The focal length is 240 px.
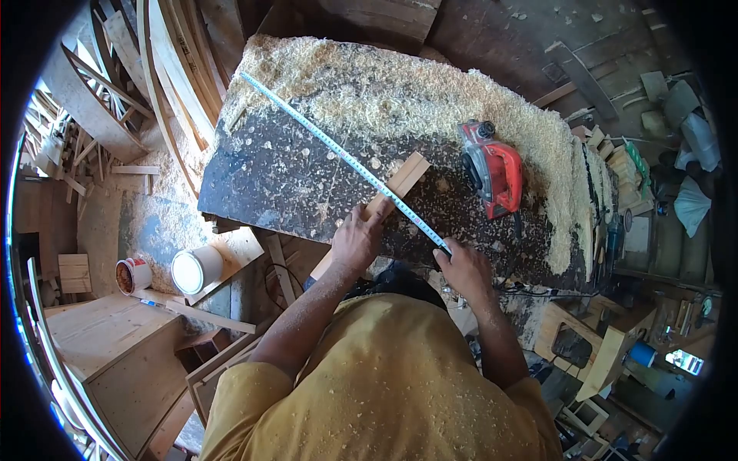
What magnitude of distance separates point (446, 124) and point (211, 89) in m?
0.815

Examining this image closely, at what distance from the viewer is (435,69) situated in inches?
22.20

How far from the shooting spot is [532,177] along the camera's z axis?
1.956 ft

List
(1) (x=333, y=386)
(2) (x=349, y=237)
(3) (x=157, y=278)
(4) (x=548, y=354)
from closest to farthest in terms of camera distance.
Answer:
1. (1) (x=333, y=386)
2. (2) (x=349, y=237)
3. (3) (x=157, y=278)
4. (4) (x=548, y=354)

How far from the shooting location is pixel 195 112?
634 mm

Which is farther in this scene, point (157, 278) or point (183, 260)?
point (157, 278)

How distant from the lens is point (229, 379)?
0.241 m

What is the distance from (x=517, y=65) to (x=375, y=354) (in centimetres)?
114.3

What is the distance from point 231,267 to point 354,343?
3.075 ft

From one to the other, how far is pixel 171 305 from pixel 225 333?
15.23 inches

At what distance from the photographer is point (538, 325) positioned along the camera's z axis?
4.968 ft

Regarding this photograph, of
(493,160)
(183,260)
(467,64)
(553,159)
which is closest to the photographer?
(493,160)

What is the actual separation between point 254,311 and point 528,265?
1.378m

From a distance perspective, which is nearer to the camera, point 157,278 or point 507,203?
point 507,203

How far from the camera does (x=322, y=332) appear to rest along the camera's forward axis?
1.228 feet

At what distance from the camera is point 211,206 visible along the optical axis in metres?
0.562

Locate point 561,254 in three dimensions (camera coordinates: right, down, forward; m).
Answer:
(0.646, 0.076, 0.592)

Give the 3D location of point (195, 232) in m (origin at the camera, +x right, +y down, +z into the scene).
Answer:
(-0.863, 0.005, 0.949)

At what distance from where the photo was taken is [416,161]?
1.520 feet

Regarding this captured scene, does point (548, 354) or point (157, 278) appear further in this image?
point (548, 354)

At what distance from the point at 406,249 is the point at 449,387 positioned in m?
0.408

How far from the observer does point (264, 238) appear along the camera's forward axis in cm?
124.5

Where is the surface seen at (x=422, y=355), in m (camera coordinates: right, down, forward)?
(0.067, 0.157, 0.265)
